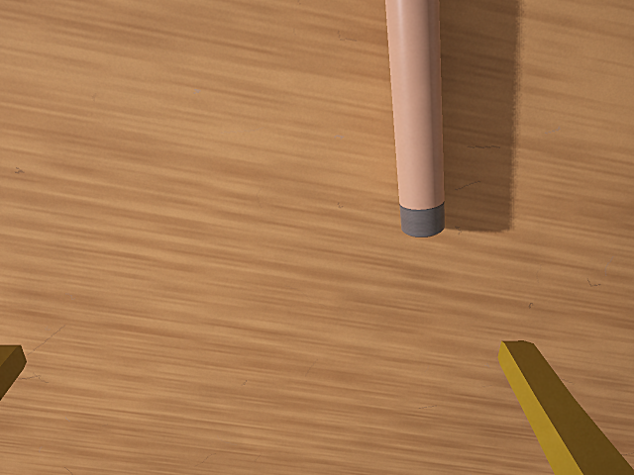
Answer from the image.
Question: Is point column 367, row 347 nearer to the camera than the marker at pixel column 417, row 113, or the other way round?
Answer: marker at pixel column 417, row 113

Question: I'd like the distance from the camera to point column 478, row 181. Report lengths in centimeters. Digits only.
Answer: 20.3

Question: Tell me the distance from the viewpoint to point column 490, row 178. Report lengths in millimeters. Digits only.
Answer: 202

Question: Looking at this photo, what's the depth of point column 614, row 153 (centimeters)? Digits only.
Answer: 19.8

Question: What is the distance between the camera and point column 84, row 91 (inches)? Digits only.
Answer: 7.3

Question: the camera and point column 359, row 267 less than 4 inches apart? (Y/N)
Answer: N.

